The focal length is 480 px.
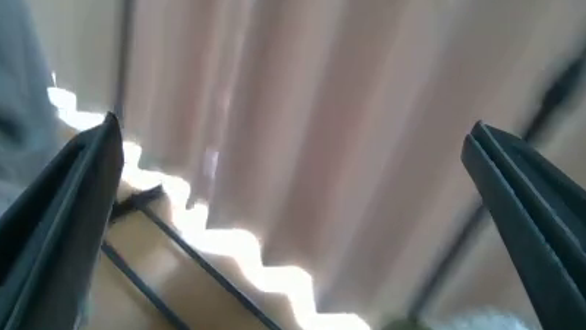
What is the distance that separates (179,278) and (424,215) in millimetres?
560

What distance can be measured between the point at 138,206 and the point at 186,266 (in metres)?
0.22

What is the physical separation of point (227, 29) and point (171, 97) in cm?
22.4

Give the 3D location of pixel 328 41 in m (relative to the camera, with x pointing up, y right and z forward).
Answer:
(0.218, 0.061, 0.843)

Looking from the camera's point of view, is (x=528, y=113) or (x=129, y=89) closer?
(x=528, y=113)

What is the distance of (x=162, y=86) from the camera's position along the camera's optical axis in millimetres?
1080

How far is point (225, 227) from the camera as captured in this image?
1.22 meters

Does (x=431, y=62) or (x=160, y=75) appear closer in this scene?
(x=431, y=62)

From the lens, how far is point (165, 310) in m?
1.01

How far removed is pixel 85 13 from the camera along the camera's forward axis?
1168mm

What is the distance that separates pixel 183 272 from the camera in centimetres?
109.0

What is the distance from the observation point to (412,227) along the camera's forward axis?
0.94 metres

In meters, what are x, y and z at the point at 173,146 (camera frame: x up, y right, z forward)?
(0.045, -0.298, 1.161)

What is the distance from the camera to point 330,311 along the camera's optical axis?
1099 millimetres

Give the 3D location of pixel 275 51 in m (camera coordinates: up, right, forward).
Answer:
(0.216, -0.034, 0.902)

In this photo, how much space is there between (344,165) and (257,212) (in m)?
0.29

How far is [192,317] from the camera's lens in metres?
1.01

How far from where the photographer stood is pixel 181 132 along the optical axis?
1.13m

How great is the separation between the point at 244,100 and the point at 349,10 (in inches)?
12.06

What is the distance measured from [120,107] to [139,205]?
0.27 metres

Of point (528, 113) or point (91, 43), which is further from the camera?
point (91, 43)
